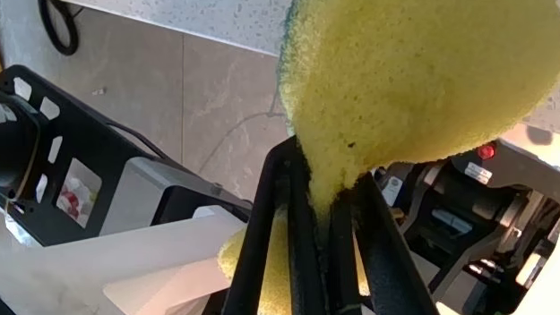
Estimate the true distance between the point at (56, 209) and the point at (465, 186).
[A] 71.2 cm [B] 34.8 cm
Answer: A
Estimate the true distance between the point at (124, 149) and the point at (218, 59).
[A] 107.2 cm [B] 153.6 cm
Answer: A
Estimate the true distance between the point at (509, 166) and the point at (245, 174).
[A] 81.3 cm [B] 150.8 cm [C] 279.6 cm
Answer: A
